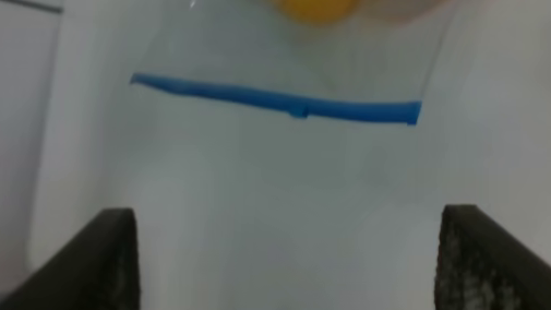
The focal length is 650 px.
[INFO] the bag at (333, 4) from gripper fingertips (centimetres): 33.6
